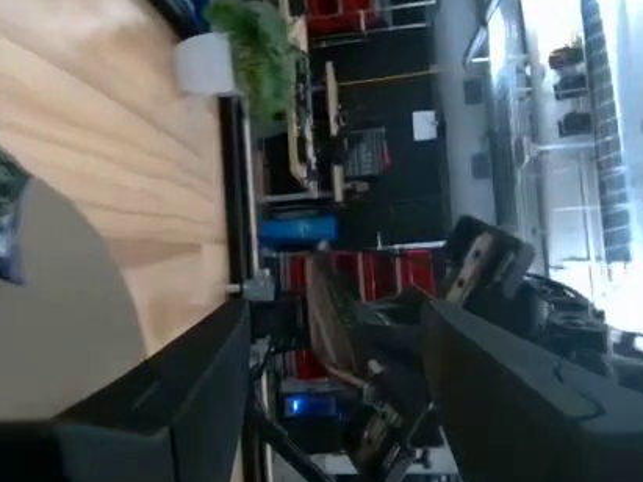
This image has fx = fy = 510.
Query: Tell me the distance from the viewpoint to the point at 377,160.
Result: About 472.2 centimetres.
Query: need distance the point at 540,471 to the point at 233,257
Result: It's about 69.4 centimetres.
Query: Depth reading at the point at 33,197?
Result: About 30.4 centimetres.
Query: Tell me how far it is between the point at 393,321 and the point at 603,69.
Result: 421.1 centimetres
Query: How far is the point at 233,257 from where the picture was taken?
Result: 74.3 centimetres.
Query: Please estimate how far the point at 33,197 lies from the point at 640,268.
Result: Around 397.4 centimetres, point to point.
